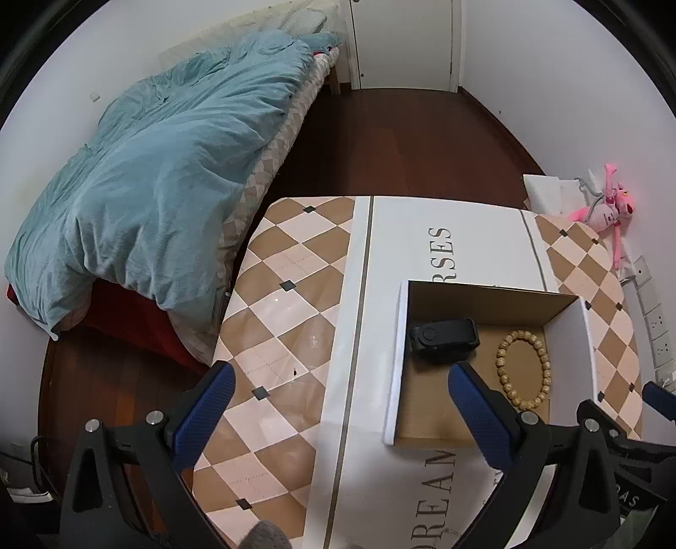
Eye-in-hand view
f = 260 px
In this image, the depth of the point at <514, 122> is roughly 102.4 cm.
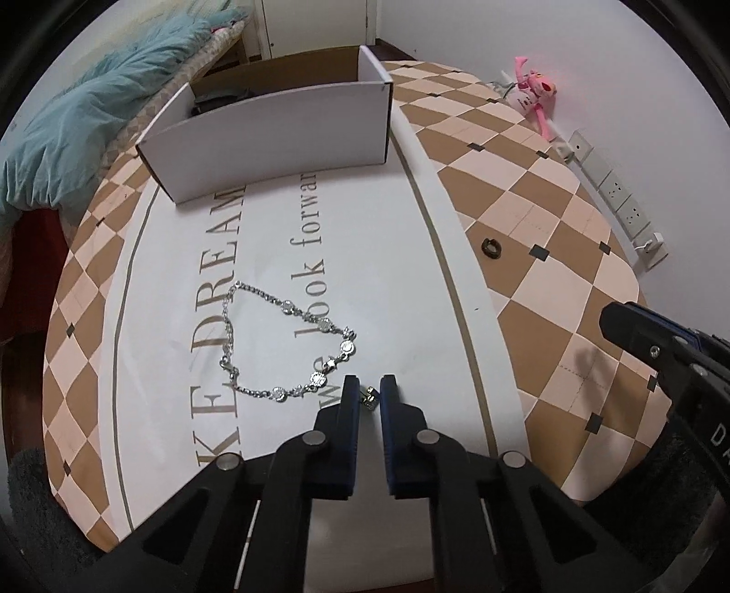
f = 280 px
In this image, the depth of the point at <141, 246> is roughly 16.9 cm.
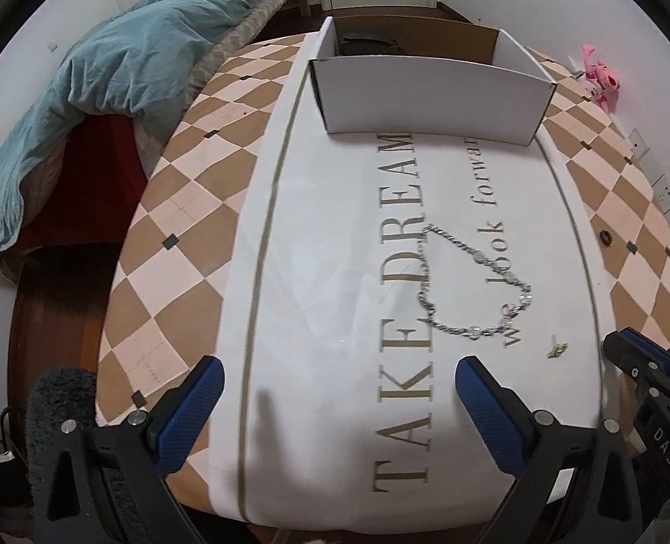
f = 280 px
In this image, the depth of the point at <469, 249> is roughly 15.9 cm.
